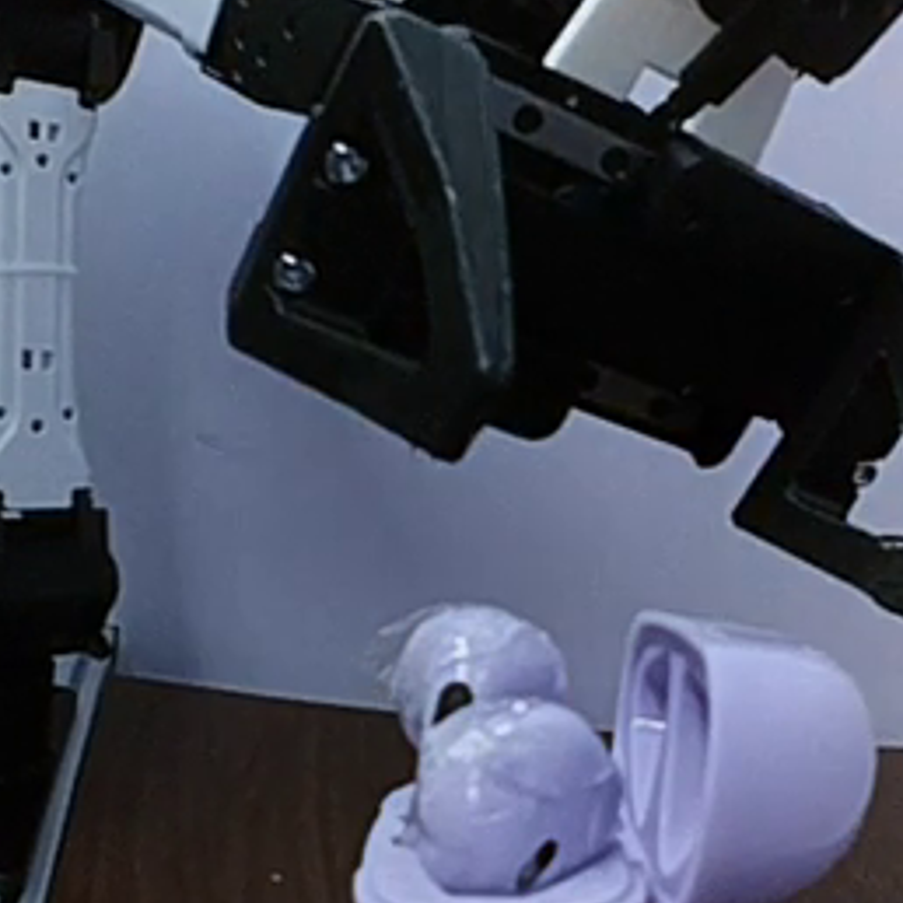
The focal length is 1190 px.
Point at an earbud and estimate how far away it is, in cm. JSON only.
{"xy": [519, 796], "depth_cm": 7.5}
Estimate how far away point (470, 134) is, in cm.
17.8
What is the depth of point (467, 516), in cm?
77.4
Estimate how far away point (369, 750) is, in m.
0.675
